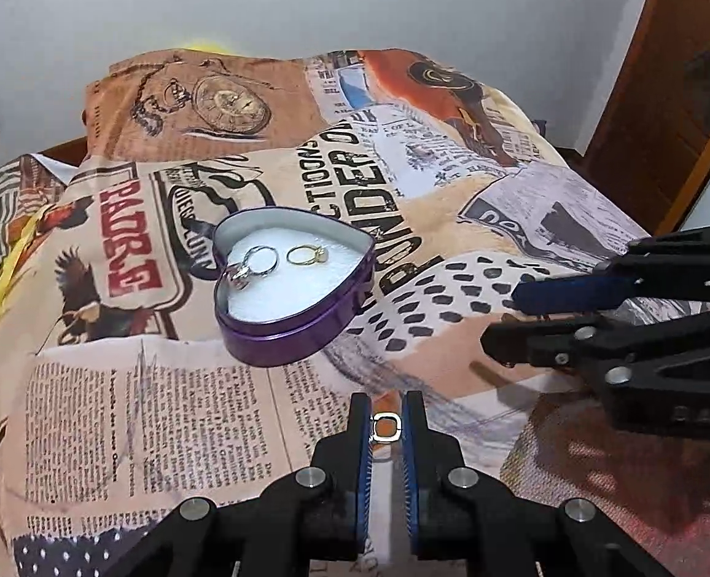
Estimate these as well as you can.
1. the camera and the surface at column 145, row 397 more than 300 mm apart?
no
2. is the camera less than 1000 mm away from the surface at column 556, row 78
no
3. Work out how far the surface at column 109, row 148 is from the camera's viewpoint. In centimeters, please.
38.4 cm
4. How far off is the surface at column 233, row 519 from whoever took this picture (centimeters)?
6.5 cm
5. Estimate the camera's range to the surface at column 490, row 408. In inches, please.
5.8 in
